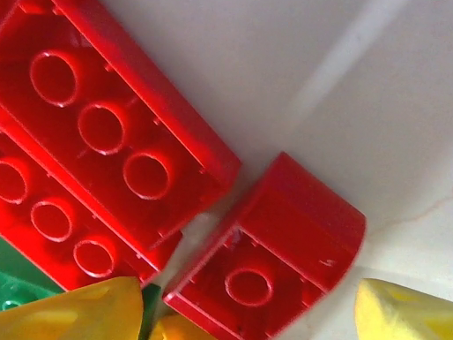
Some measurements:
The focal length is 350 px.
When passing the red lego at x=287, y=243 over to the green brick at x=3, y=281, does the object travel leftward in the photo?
yes
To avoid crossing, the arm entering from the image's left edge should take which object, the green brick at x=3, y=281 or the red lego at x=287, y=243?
the green brick
